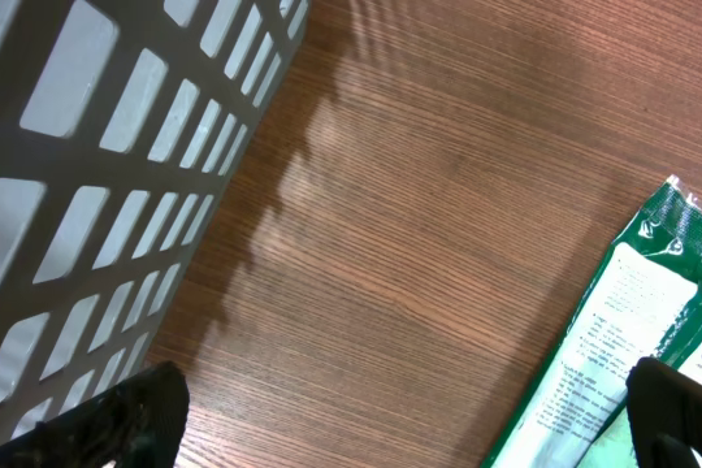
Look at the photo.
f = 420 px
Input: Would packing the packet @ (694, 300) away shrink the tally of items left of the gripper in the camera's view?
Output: No.
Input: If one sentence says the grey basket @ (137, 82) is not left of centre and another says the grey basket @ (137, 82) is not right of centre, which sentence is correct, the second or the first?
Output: The second.
